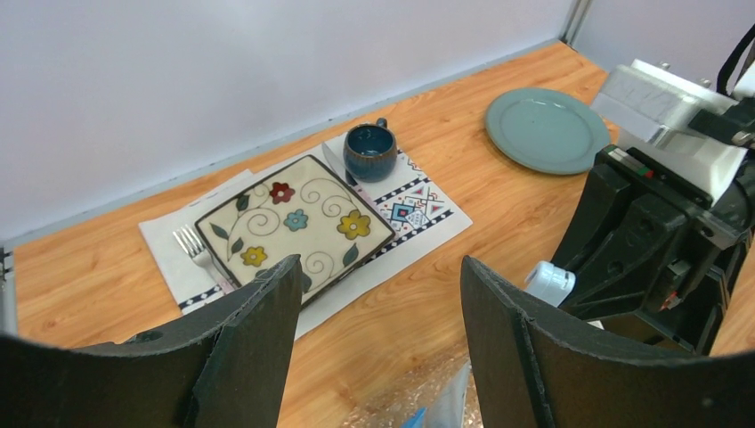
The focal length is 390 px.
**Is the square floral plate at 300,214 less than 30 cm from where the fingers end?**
No.

